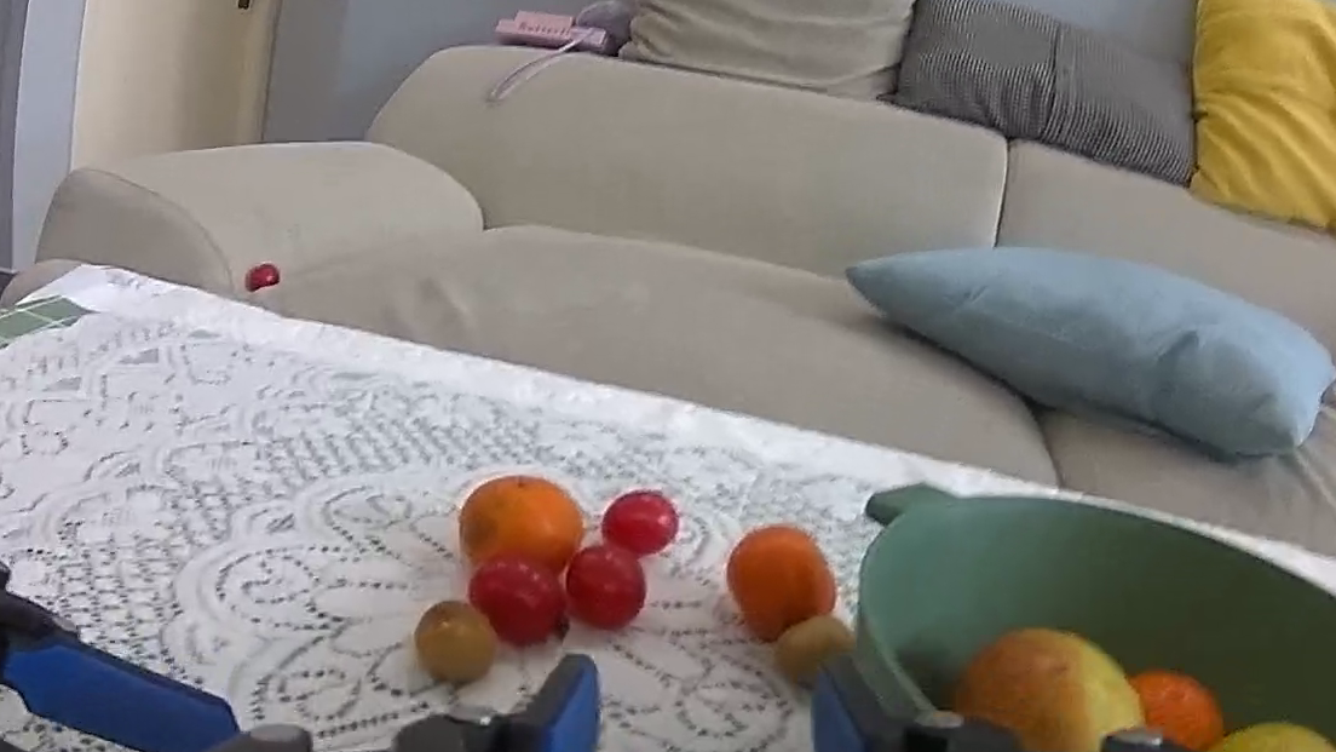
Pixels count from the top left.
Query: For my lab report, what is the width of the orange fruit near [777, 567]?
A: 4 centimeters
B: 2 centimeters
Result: A
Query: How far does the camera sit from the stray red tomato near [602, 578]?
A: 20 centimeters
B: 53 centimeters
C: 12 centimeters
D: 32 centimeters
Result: D
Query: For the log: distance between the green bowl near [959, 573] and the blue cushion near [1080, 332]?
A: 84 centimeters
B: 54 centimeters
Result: B
